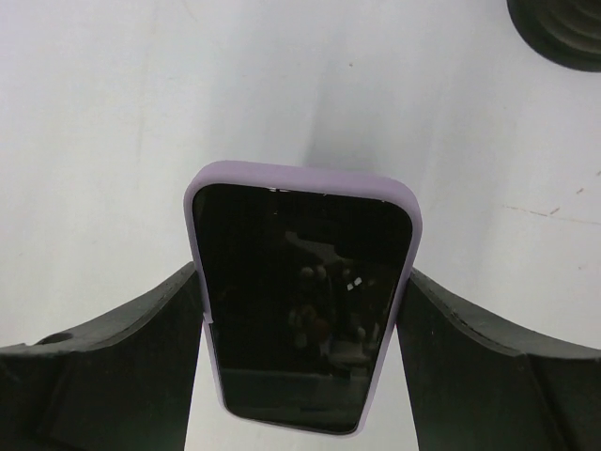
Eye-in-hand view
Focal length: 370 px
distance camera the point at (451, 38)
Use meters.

Approx. 0.246 meters

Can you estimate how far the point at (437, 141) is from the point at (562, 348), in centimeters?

Approx. 20.1 centimeters

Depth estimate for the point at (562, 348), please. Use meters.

Approx. 0.065 meters

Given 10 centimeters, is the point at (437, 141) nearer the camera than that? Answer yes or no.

No

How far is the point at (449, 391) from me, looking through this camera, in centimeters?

Approx. 8.9 centimeters

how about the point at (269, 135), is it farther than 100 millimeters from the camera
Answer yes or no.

Yes

